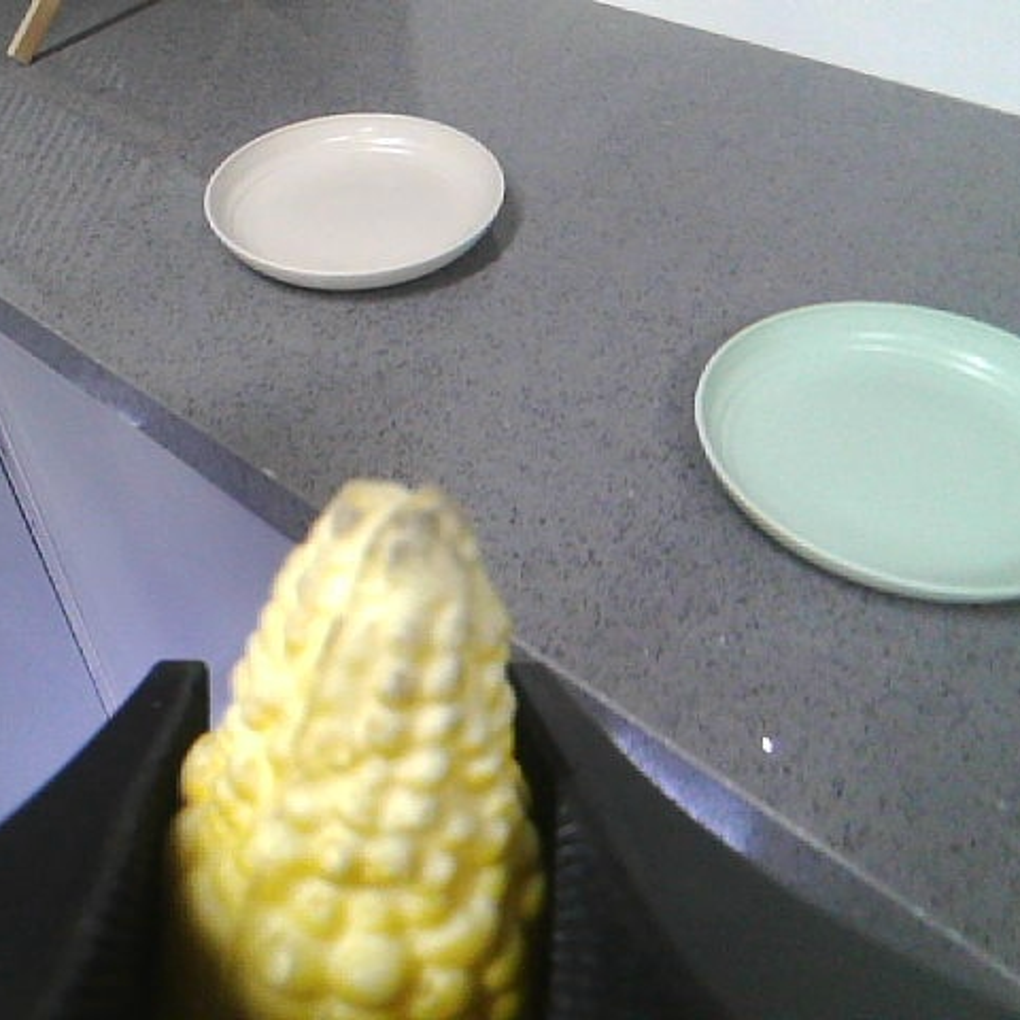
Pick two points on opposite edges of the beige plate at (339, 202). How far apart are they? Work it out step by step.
True span ≈ 19.6 cm
Endpoints: (202, 202), (504, 202)
Span in pixels = 504 − 202 = 302 px
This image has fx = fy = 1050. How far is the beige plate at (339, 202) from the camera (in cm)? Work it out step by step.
Depth = focal length × true span / span in pixels = 1050 × 19.6 / 302 = 68.1 cm
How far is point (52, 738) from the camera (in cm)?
113.5
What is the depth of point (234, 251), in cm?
64.8
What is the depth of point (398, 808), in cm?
8.2
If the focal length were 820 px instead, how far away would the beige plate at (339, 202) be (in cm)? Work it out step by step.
Depth = focal length × true span / span in pixels = 820 × 19.6 / 302 = 53.2 cm
